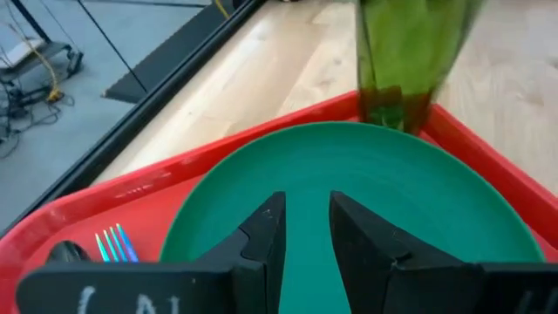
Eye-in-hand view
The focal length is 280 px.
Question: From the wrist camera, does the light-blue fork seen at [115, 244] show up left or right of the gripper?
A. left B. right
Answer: A

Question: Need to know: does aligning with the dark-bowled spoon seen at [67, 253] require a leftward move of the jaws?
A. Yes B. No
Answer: A

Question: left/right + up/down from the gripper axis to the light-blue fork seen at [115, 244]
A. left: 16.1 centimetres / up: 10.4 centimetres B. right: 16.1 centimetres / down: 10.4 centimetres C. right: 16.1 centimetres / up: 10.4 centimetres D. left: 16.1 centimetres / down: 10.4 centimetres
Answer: D

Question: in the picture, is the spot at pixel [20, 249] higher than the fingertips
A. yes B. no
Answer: B

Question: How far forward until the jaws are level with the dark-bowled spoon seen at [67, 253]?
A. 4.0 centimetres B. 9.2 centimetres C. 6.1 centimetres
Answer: B

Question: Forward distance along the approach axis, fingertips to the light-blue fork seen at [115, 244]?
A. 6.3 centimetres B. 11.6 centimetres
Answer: B

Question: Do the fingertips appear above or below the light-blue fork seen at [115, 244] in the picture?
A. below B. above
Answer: B

